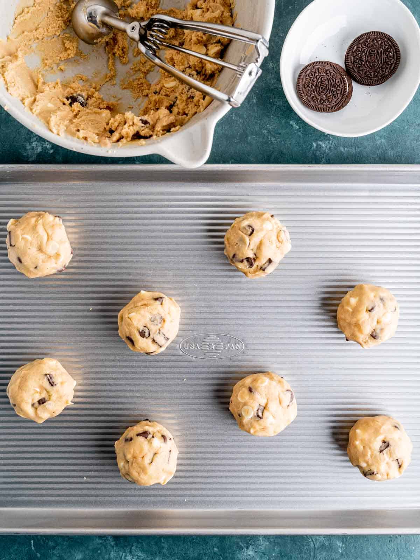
### Taking depth into account, what's the distance between the chocolate sandwich cookie at (372, 58) and the cookie dough ball at (40, 390) in mm?
Approximately 376 mm

### How far away from the viewer does the cookie dough ball at (40, 390) sit in mm?
Approximately 530 mm

### Checking: how far is the chocolate sandwich cookie at (372, 58) from my camera right now in mm?
Approximately 539 mm

### Measure the straight-line distance from pixel (377, 357) to pixel (155, 2). [mm]
Approximately 340 mm

